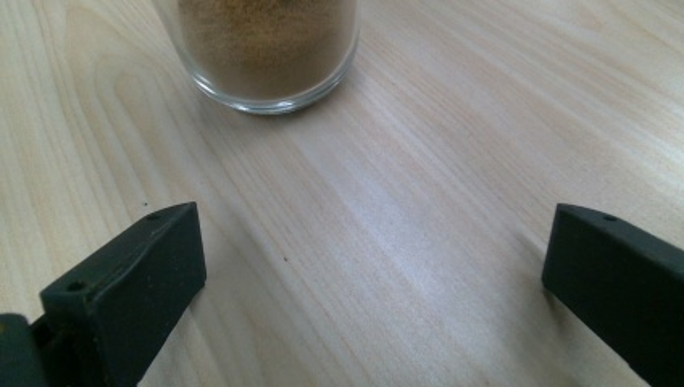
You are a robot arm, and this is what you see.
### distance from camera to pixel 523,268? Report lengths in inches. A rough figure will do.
5 in.

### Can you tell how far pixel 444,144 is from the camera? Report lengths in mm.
156 mm.

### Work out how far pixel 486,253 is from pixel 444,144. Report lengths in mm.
51 mm.

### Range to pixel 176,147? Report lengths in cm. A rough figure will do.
15 cm.

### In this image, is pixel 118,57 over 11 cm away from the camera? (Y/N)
Y.

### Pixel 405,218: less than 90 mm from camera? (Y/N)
N.

